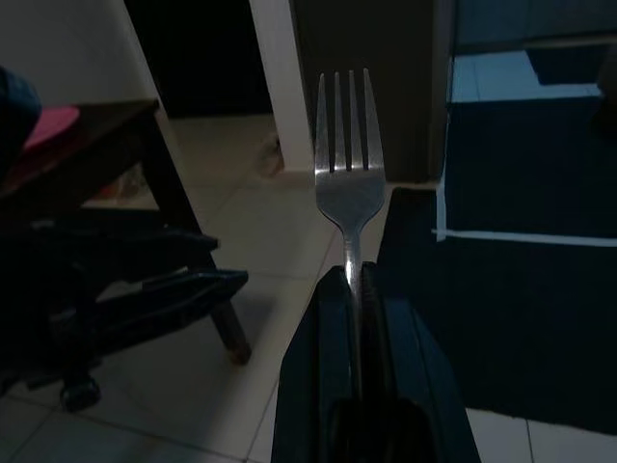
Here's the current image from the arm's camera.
> Estimate the camera's range to the fork at (349, 189). Report lengths in inches.
4.9
> Work out how far the spot at pixel (536, 427) is from the camera's viewpoint. Report lengths in inches.
31.7
> Estimate, in the real 3D scene, the distance from the spot at pixel (335, 277) to the spot at pixel (49, 144). Report lengths in inches.
24.1
> Say the depth of the spot at pixel (450, 372). Report lengths in inches.
2.8
> I'd like the distance from the camera to the spot at pixel (329, 355). Report lengths in inches.
2.8
> How far away from the viewer does the spot at pixel (435, 347) sit, in inches?
3.0
